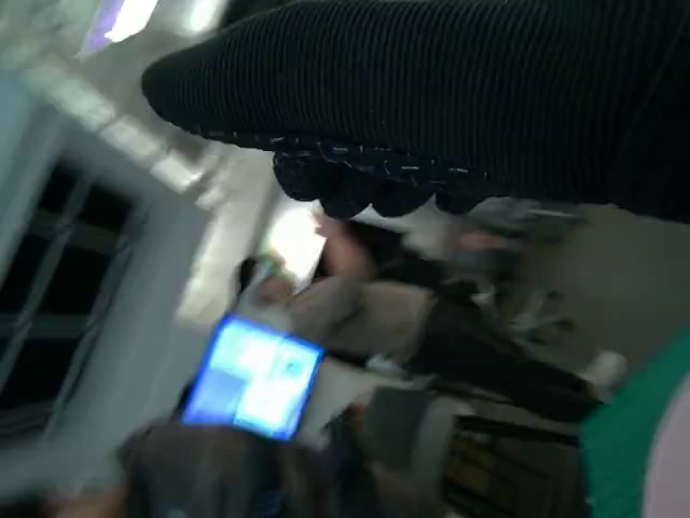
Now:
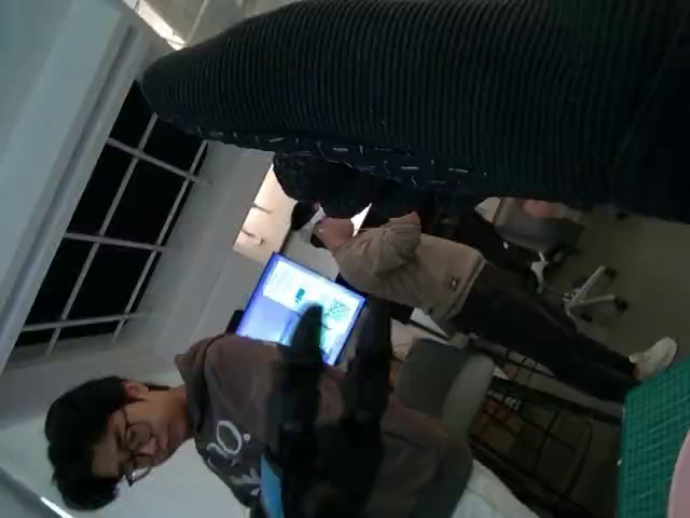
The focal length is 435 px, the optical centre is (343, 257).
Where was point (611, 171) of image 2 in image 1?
on the gripper
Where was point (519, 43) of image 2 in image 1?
on the gripper
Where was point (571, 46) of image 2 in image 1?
on the gripper
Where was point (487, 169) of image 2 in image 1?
on the gripper
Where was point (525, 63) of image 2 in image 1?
on the gripper
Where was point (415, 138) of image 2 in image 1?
on the gripper
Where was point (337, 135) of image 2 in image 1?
on the gripper
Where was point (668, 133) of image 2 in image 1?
on the gripper
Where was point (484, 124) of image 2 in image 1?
on the gripper
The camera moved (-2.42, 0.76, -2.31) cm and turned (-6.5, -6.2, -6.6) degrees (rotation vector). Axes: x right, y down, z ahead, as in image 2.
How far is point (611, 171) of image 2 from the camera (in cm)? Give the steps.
Match in image 1: it moves with the camera, so can't triangulate
Depth by eye ≈ 5.5 cm
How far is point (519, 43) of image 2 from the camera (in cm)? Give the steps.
Match in image 1: it moves with the camera, so can't triangulate
Depth by eye ≈ 5.7 cm
